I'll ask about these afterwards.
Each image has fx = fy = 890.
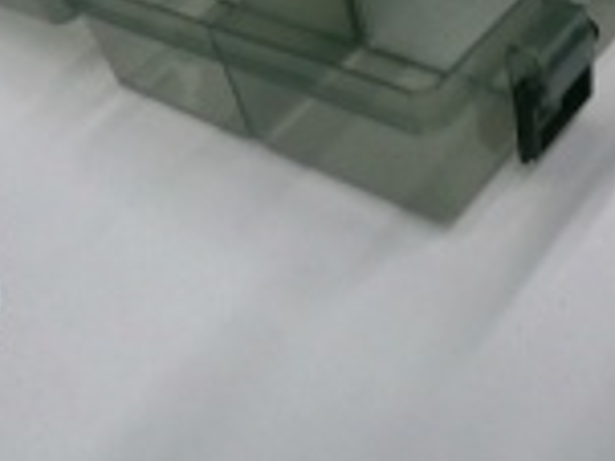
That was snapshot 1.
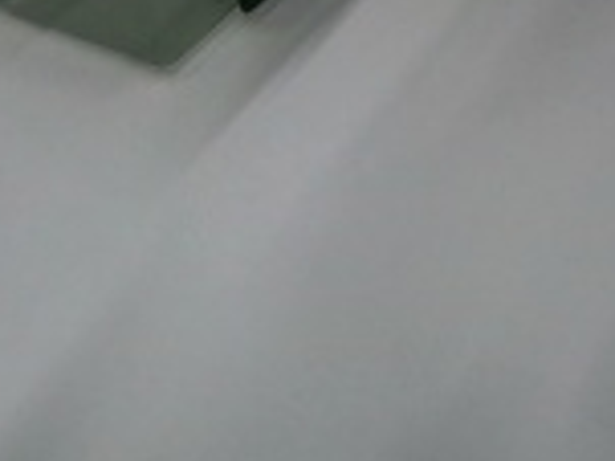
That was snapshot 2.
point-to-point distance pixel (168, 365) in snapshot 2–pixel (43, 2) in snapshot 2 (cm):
11
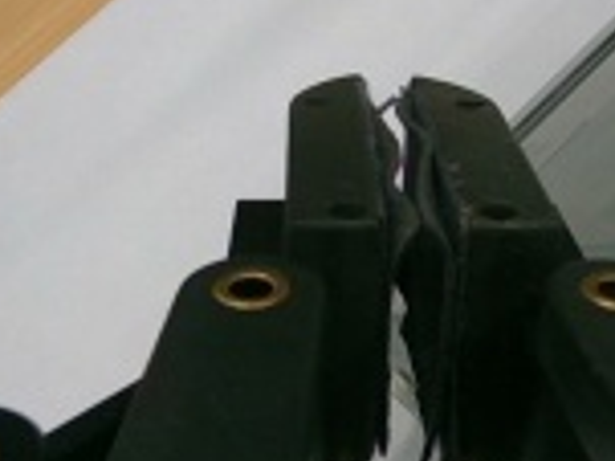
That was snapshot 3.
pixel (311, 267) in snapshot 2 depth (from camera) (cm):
17
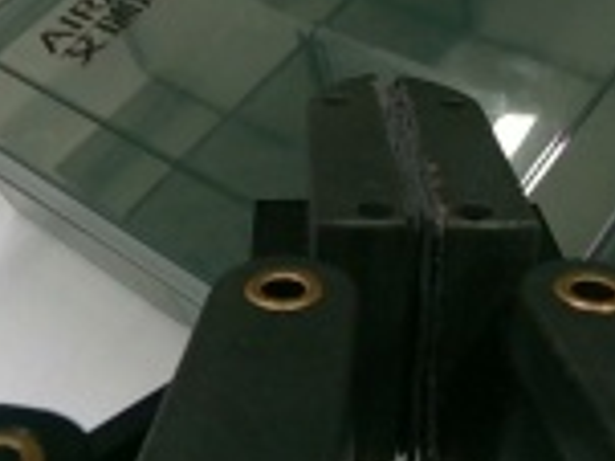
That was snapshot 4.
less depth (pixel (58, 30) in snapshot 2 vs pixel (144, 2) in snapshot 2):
pixel (144, 2) in snapshot 2
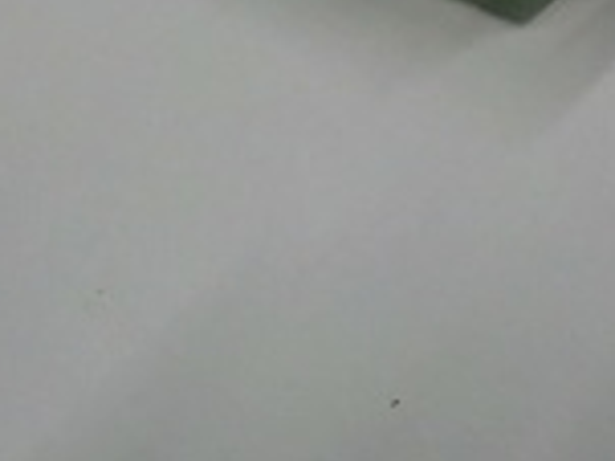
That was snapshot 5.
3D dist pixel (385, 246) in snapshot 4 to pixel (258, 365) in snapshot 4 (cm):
2
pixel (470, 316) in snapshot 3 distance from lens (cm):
9
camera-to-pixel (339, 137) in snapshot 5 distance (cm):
21
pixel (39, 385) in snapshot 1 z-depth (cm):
20
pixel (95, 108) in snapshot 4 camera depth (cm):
16
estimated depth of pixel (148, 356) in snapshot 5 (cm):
18
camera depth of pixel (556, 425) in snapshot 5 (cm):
15
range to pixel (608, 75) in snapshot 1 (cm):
23
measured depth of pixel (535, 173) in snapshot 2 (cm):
18
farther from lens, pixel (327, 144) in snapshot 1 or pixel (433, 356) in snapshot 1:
pixel (327, 144) in snapshot 1
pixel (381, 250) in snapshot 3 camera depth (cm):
8
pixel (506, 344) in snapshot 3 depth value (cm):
9
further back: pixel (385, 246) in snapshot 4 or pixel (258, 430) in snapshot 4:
pixel (385, 246) in snapshot 4
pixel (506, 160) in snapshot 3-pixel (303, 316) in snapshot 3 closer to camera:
pixel (303, 316) in snapshot 3
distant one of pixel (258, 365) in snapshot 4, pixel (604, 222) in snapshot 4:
pixel (604, 222) in snapshot 4
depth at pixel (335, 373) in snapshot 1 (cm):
19
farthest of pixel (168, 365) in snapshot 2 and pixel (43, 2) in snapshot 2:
pixel (43, 2) in snapshot 2
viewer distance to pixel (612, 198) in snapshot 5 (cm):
18
